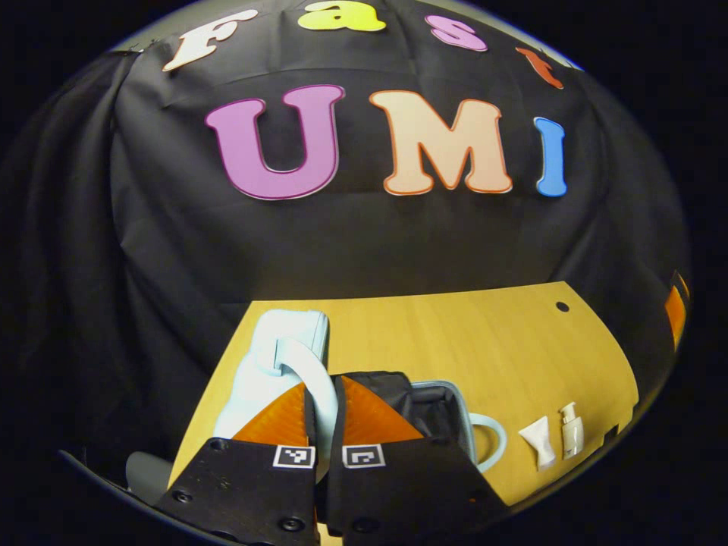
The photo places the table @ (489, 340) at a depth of 49 cm.
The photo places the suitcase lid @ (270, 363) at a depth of 13 cm.
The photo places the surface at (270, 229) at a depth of 55 cm.
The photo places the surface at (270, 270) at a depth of 63 cm.
